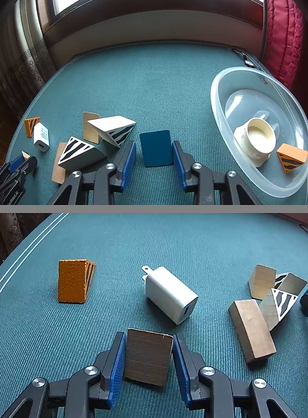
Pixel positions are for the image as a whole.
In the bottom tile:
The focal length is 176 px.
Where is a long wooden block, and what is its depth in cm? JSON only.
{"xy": [252, 335], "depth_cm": 12.5}
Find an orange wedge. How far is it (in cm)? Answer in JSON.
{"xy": [72, 281], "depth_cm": 15.7}
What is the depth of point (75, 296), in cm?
15.8
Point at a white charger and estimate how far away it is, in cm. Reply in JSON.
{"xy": [171, 295], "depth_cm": 13.3}
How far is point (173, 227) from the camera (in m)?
0.265
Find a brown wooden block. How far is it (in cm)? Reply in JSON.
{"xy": [148, 358], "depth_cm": 10.7}
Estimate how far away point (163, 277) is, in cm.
14.3
